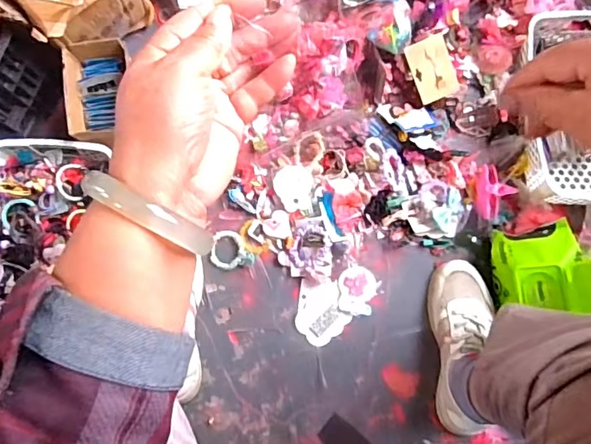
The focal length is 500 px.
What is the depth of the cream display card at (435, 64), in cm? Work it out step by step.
Edge pixels: (428, 35), (450, 96)
Actual size ≈ 10.2 cm
Size in the image = √((450 − 428)² + (96 − 35)²) = 65 px
Depth = focal length × actual size / size in the image = 500 × 10.2 / 65 = 78.5 cm
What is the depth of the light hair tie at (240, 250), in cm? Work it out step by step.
Edge pixels: (209, 256), (254, 257)
Actual size ≈ 7.1 cm
Size in the image = √((254 − 209)² + (257 − 256)²) = 45 px
Depth = focal length × actual size / size in the image = 500 × 7.1 / 45 = 78.9 cm
